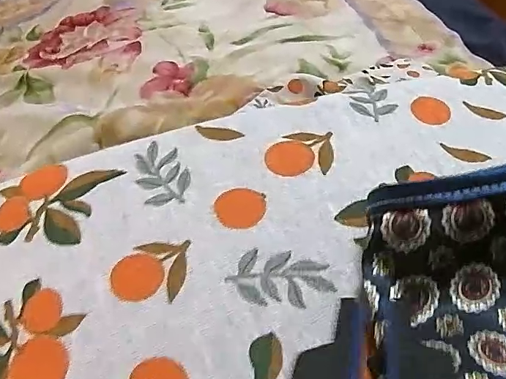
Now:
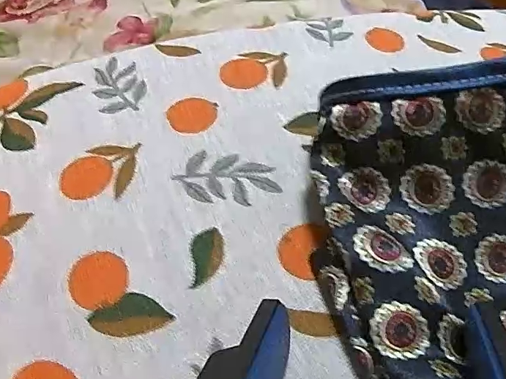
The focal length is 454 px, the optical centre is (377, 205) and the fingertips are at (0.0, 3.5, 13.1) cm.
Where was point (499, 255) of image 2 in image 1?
out of view
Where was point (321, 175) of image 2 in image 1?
[372, 286]
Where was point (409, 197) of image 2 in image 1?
[458, 297]
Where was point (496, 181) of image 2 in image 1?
out of view
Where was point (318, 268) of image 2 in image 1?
[376, 373]
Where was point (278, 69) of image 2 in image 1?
[324, 152]
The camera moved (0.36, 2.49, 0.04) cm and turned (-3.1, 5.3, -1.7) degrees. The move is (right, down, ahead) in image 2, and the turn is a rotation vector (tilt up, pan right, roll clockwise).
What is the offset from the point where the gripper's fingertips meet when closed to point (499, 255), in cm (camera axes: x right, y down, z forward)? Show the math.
In image 1: out of view, so can't triangulate
Depth by eye ≈ 13.6 cm
Right of the camera ≈ 3.8 cm
Down from the camera ≈ 1.6 cm
From the fingertips = (right, down, depth) - fingertips = (3.8, 1.6, 13.6) - (0.0, 3.5, 13.1) = (3.8, -1.9, 0.5) cm
Between the fingers? maybe
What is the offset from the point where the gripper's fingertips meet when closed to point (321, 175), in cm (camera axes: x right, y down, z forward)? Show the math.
In image 1: (372, 286)
Lens distortion: small
Without the rotation = (372, 286) rotated by (3.1, -5.3, 1.7) degrees = (328, 260)
Shift in y = 260 - 175 = 85 px
Pixels from centre = 260 - 205 = 55 px
Depth = (focal length · move down - pixels from centre · move ahead) / shift = (454 · 2.49 - 55 · 0.04) / 85 = (1130.46 - 2.2) / 85 = 1128.26 / 85 = 13.3 cm
Right of the camera = (x - centre x) · depth / focal length = (321 - 377) · 13.3 / 454 = -1.6 cm
Down from the camera = (y - centre y) · depth / focal length = (175 - 205) · 13.3 / 454 = -0.9 cm
From the fingertips = (right, down, depth) - fingertips = (-1.6, -0.9, 13.3) - (0.0, 3.5, 13.1) = (-1.6, -4.4, 0.2) cm
Between the fingers? no
